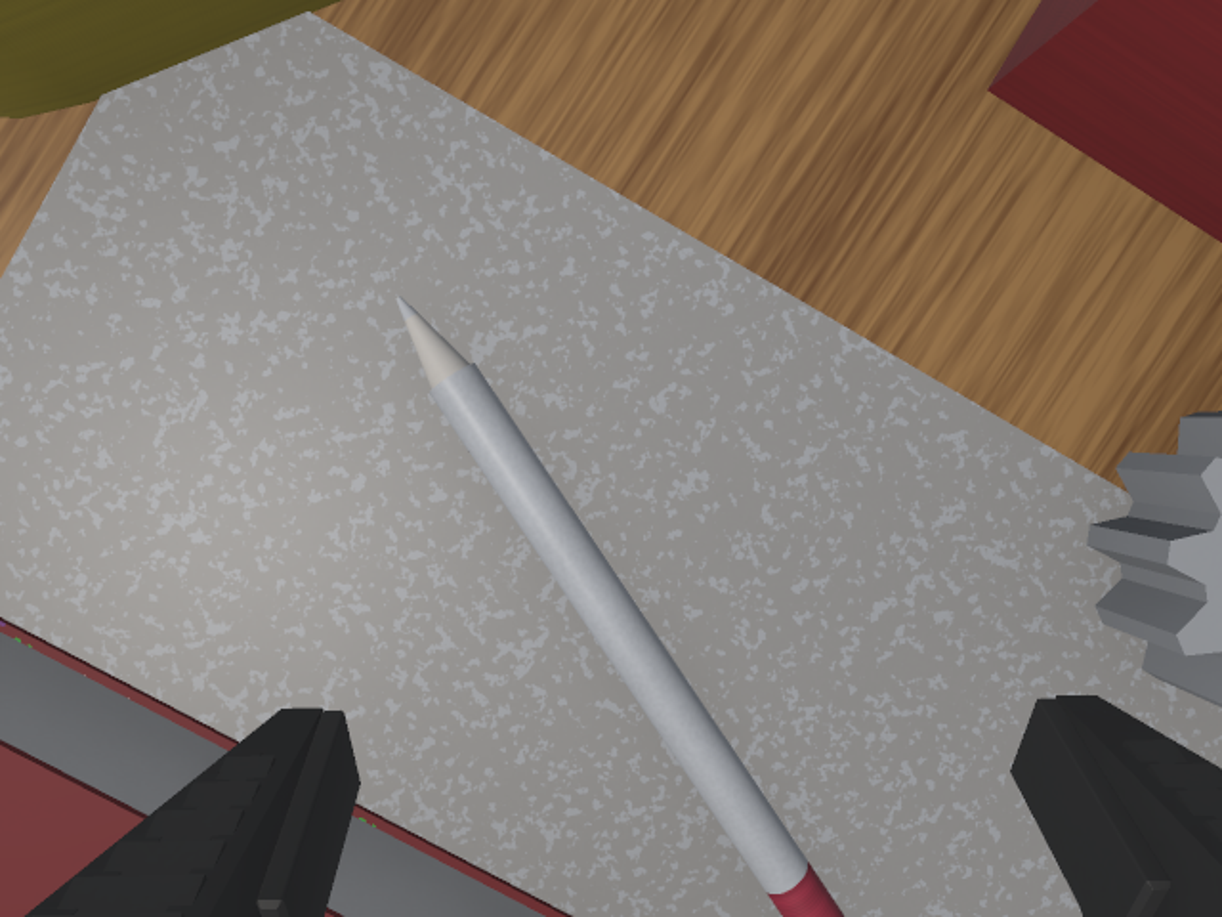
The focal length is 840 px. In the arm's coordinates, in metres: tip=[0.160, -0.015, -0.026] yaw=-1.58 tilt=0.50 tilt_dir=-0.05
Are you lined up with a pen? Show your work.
Pen: pixel (617, 625)
Where the gripper would land: (657, 648)
Offset right in the picture ≈ -0.006 m
Offset up in the picture ≈ 0.004 m
Picture right, in the arm's axes = (cos(yaw), sin(yaw)) = (cos(-1.58), sin(-1.58)) = (-0.009, -1.000)
Picture up, in the arm's axes = (-sin(yaw), cos(yaw)) = (1.000, -0.009)
Move = offset right × picture right + offset up × picture up = -0.006 × (-0.009, -1.000) + 0.004 × (1.000, -0.009) = (0.004, 0.006) m
Goal = tip + move = (0.160, -0.015) + (0.004, 0.006) = (0.164, -0.009) m
Length of the move = √(0.004² + 0.006²) = 0.007 m
Lined up (within 0.02 m)? 0.007 < 0.02, so yes
